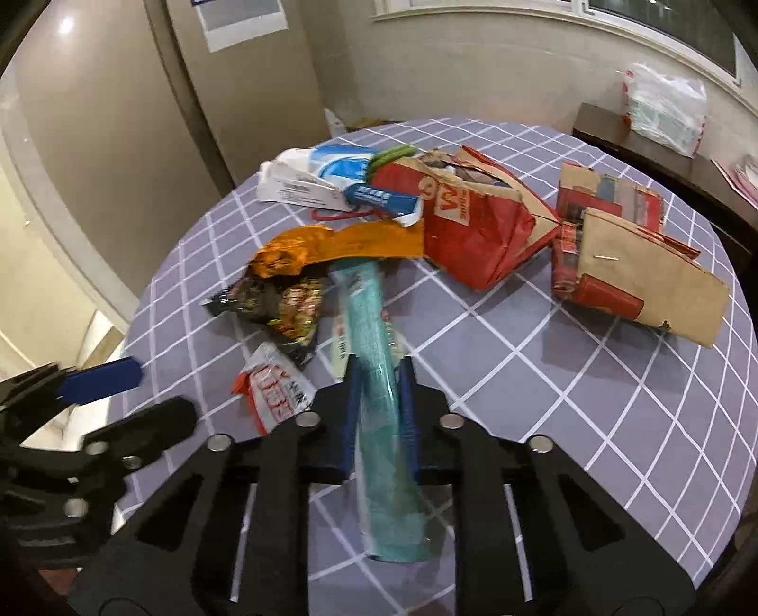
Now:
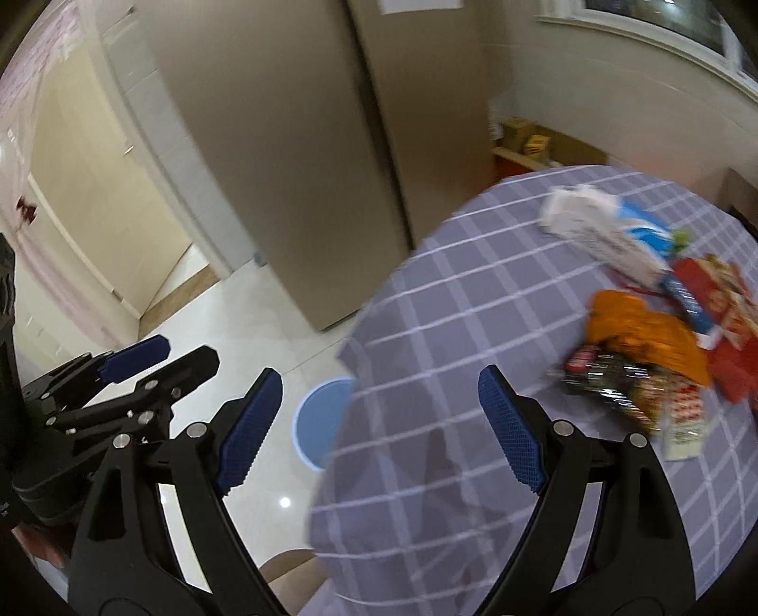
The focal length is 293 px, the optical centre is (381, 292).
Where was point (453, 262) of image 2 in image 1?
[186, 250]
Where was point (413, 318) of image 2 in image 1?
[154, 296]
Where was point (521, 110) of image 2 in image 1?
[369, 110]
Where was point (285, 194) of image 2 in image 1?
[146, 239]
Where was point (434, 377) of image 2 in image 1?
[154, 331]
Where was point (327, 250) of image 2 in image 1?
hidden
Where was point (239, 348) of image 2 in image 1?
hidden
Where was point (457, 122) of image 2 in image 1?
[294, 135]
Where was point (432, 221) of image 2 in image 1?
hidden
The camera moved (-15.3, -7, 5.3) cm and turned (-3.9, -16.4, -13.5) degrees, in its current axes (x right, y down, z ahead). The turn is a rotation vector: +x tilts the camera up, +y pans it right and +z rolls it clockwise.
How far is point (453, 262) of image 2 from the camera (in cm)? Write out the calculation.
Match in image 1: (186, 250)
Lens distortion: too large to triangulate
Depth by eye ≈ 22.3 cm
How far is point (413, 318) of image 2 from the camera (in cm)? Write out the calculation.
Match in image 1: (154, 296)
Lens distortion: too large to triangulate
Depth by eye ≈ 19.9 cm
